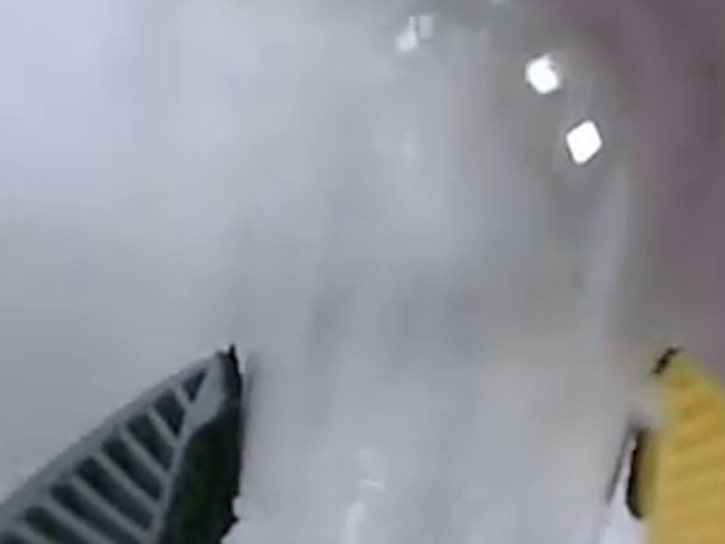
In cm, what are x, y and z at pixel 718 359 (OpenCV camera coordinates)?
(4.5, 1.1, 14.2)

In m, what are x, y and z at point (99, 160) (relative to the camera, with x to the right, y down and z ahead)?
(-0.031, -0.013, 0.128)

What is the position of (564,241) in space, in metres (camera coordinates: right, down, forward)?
(0.024, -0.004, 0.132)

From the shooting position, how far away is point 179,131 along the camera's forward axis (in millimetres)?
128

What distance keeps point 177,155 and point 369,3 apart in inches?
1.14

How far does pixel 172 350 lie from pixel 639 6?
70 millimetres

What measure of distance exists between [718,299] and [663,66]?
3.1cm

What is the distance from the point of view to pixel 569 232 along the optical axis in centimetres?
13.2

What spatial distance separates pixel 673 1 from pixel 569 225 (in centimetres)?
2.8

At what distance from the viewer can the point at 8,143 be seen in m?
0.13

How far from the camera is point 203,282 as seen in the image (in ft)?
0.44

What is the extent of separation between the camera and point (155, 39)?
0.401 feet

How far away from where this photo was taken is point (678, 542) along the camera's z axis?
102 millimetres

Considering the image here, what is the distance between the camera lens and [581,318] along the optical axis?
0.444 feet

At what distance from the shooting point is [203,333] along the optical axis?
0.453 feet

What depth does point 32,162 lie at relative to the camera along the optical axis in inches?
5.01
